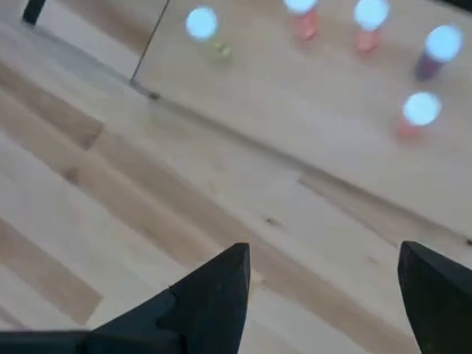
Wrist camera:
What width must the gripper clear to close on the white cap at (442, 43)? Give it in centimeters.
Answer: 2.7 centimeters
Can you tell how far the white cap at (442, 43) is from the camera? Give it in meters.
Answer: 0.298 meters
